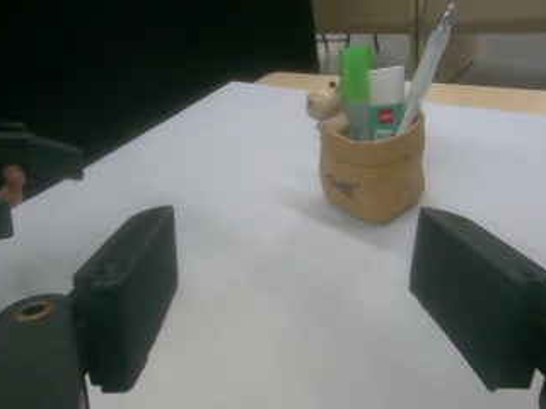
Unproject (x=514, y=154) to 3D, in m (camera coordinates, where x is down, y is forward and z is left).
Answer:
(-0.044, 0.329, -0.211)

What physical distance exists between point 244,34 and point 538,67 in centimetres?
151.9

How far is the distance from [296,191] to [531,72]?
2029mm

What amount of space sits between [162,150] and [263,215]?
229 millimetres

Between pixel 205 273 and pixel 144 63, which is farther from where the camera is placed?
pixel 144 63

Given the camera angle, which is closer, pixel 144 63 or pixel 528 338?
pixel 528 338

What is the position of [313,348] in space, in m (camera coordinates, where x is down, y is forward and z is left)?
(0.089, 0.227, -0.024)

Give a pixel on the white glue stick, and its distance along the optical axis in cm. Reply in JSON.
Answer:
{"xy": [386, 96], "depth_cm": 27.0}

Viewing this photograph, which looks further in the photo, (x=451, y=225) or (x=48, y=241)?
(x=48, y=241)

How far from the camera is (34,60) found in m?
0.894

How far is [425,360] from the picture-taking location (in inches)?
8.16

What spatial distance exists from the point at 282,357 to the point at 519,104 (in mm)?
396

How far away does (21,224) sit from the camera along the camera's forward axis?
0.426 metres

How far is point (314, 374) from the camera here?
0.215m

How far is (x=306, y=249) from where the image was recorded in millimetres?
295

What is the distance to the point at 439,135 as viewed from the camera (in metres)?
0.378

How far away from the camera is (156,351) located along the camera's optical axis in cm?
25.0

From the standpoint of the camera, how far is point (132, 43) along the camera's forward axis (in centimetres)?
105.3
